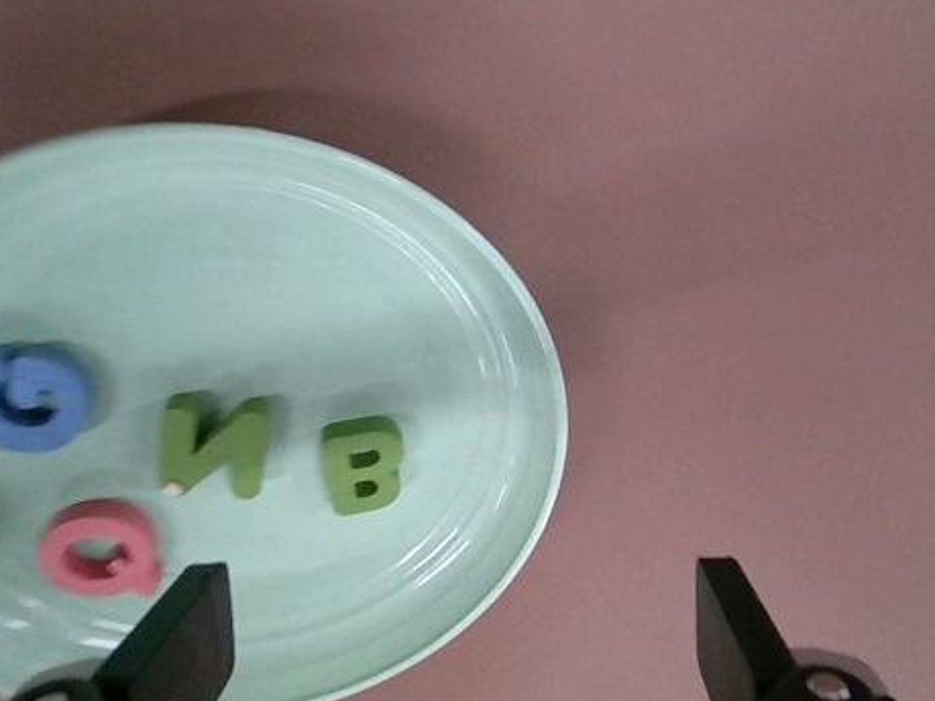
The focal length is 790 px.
The pale green plate @ 233,261 - right of the hand or not?
[a] No [b] Yes
[a] No

Does the green letter @ 359,449 lie left or right of the jaws?
[a] right [b] left
[b] left

how far ahead along the gripper direction is the pale green plate @ 233,261
[a] 4 centimeters [b] 9 centimeters [c] 3 centimeters [d] 6 centimeters
[d] 6 centimeters

In the direction the fingers point, how far is the green letter @ 359,449 ahead of the jaws?
[a] 11 centimeters [b] 8 centimeters
[b] 8 centimeters

